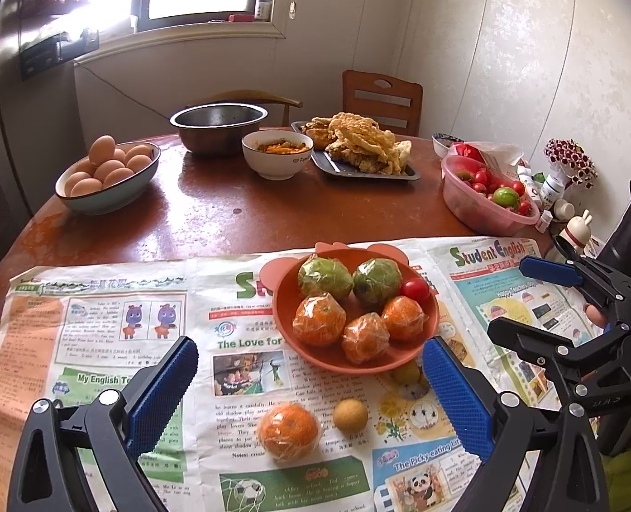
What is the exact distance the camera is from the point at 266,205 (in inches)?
14.96

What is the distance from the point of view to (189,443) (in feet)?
0.500

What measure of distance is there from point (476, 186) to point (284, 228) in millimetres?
364

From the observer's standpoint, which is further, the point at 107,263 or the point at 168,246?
the point at 168,246

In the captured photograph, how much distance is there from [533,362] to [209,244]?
12.63 inches

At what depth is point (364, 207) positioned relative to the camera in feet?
1.348

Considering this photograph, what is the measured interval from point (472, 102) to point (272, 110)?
0.863m

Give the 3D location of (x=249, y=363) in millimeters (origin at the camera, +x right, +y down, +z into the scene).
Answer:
(-53, 87, 210)

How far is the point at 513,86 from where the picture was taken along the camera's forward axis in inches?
26.79

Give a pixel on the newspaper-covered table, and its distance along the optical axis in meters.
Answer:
(227, 229), 0.331 meters

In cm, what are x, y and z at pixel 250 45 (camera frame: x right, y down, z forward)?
(-26.4, -89.4, 91.1)

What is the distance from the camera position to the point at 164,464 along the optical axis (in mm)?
135

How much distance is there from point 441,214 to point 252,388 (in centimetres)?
39.6

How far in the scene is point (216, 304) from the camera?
9.56 inches

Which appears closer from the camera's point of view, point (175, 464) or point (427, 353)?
point (427, 353)

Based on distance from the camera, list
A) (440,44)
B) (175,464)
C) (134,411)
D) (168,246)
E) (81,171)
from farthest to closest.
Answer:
(440,44) > (81,171) > (168,246) > (175,464) > (134,411)

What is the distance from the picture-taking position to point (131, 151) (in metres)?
0.361

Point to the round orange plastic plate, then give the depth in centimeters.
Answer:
[291, 334], 21.3 centimeters

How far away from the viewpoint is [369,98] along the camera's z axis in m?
1.123
